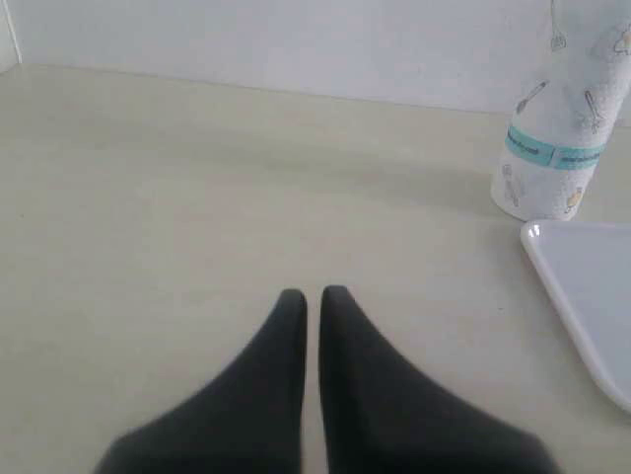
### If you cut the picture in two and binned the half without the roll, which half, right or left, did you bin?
left

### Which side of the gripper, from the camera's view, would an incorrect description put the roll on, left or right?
left

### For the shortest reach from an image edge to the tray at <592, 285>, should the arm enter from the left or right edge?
right

